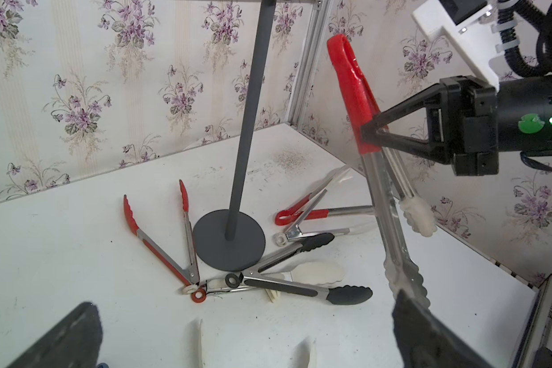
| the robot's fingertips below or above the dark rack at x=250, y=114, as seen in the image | below |
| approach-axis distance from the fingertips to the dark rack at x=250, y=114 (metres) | 0.342 |
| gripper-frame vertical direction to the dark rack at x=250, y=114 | down |
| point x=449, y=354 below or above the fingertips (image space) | below |
